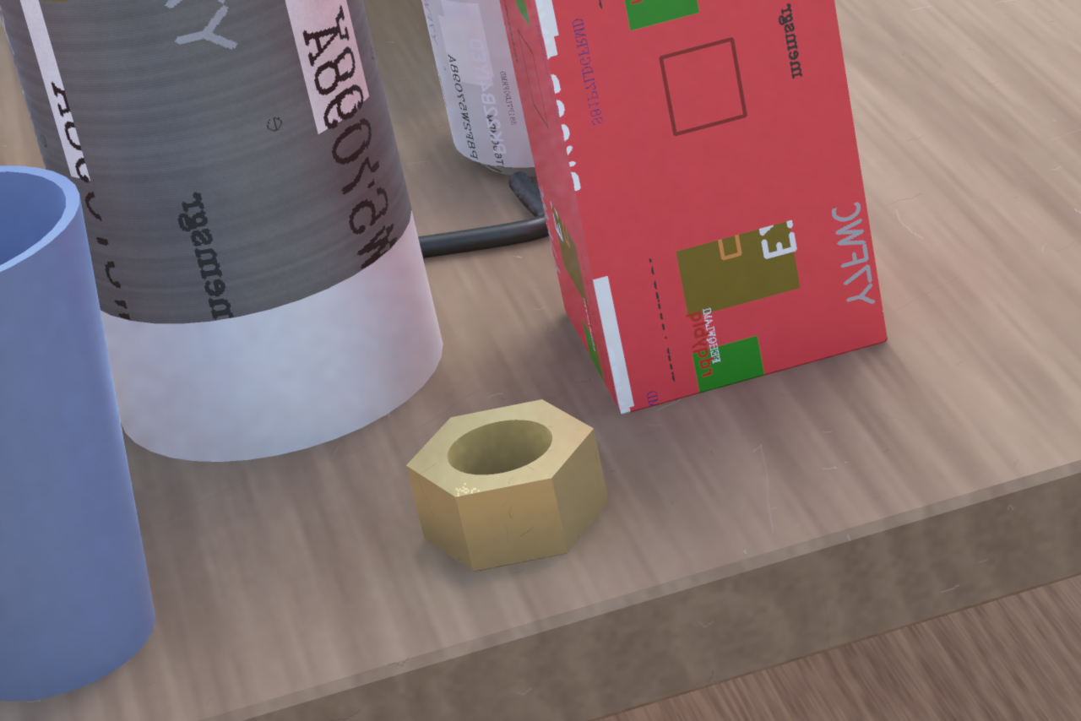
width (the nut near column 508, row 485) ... 4.4 cm
